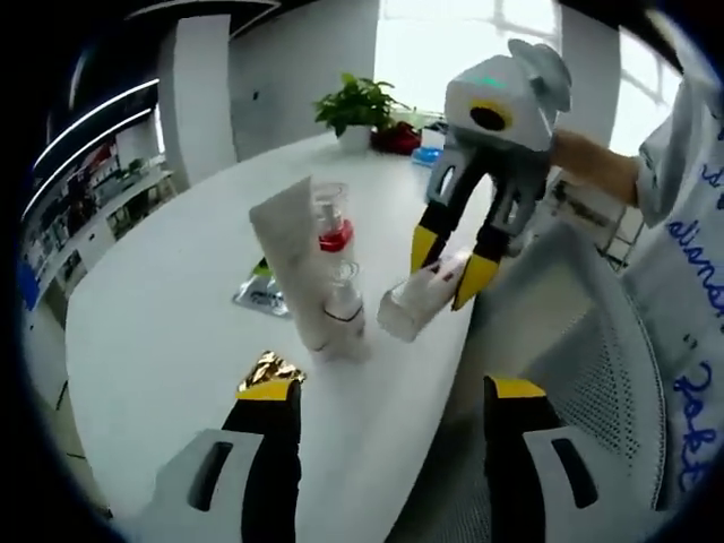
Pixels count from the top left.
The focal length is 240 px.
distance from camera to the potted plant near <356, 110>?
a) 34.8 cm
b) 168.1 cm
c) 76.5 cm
c
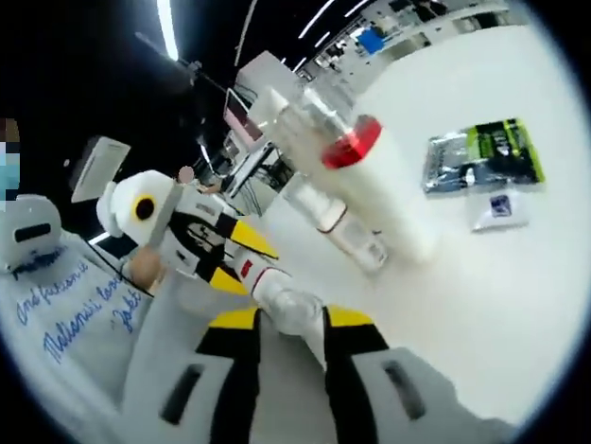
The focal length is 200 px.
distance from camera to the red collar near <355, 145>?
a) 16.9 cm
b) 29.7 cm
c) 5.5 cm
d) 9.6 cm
d
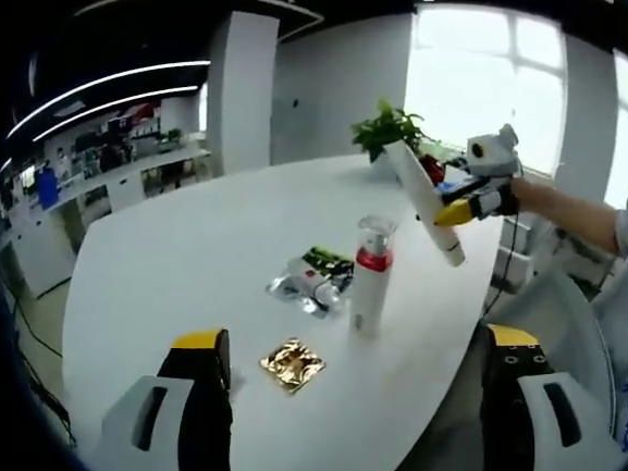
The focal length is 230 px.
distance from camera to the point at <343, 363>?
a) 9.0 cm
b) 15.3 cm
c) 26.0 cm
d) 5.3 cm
c
